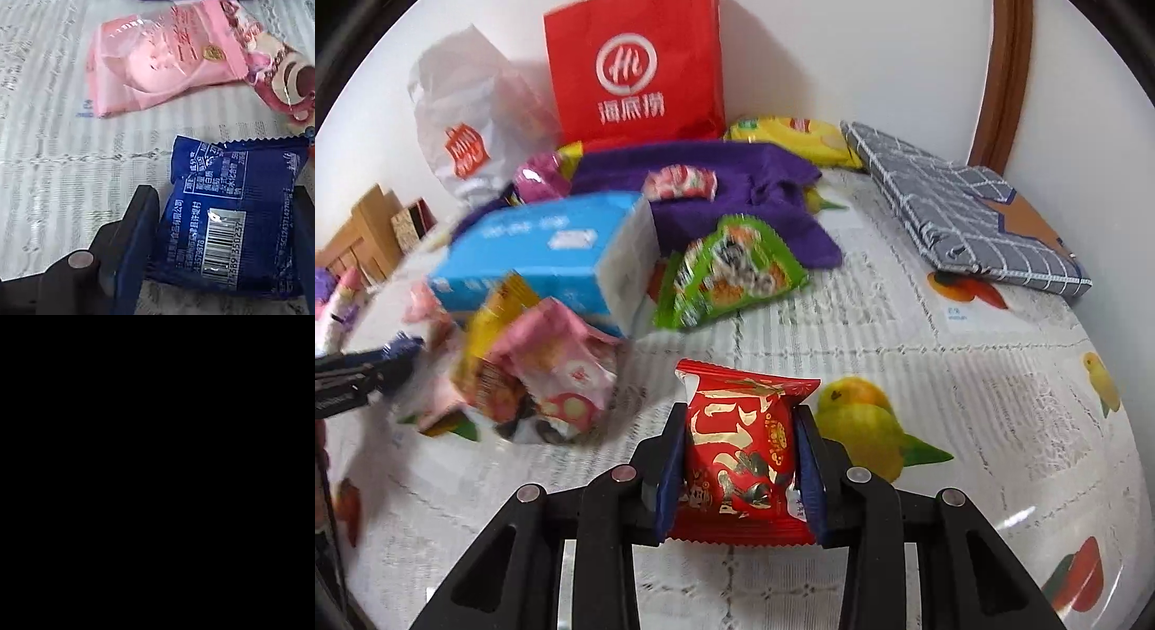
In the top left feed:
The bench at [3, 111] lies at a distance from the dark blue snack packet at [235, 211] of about 128 mm.
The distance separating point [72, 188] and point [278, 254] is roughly 87 mm.
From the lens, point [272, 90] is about 135 mm away.
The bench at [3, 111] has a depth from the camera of 166 mm.
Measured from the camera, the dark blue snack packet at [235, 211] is 105 mm away.
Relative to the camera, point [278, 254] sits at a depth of 99 mm.
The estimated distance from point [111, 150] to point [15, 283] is 79 mm.
